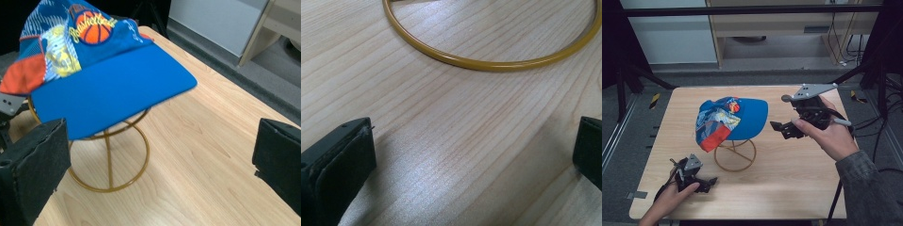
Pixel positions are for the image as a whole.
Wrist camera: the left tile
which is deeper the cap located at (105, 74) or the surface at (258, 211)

surface at (258, 211)

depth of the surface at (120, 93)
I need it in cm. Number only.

15.6

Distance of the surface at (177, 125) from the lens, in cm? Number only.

44.4

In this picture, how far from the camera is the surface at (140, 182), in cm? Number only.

35.9

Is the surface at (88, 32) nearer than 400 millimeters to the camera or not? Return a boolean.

True

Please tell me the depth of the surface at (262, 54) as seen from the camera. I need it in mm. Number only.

1717

